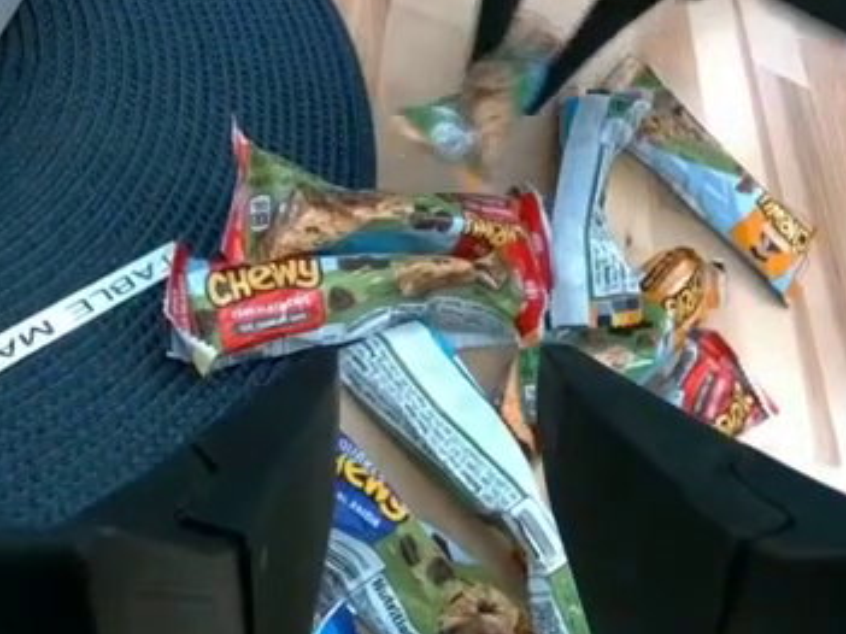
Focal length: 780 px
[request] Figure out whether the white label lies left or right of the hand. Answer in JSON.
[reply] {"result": "left"}
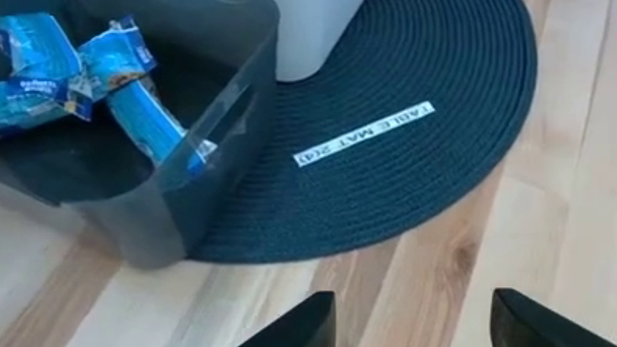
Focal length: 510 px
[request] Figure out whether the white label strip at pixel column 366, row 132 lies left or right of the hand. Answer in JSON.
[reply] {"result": "left"}
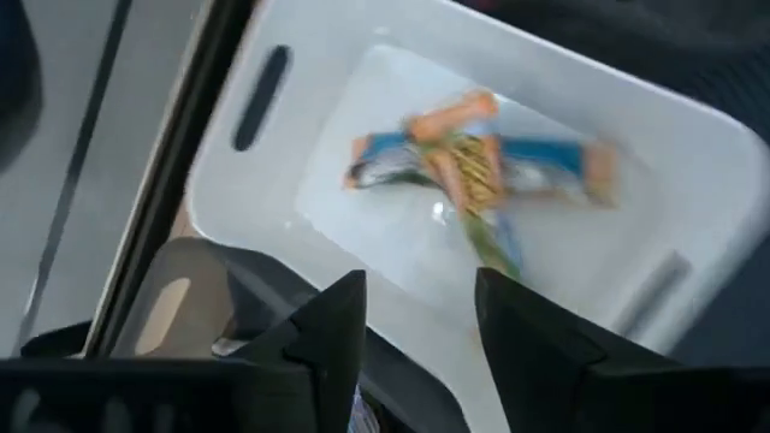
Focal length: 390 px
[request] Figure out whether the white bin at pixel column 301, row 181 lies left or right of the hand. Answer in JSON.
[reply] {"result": "left"}
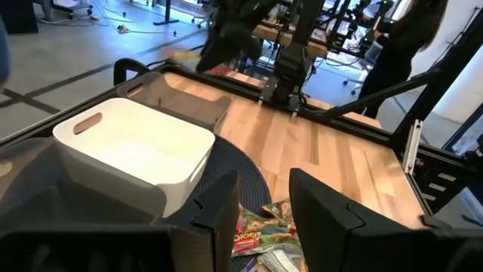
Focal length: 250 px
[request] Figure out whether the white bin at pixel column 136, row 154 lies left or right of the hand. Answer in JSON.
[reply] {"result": "left"}
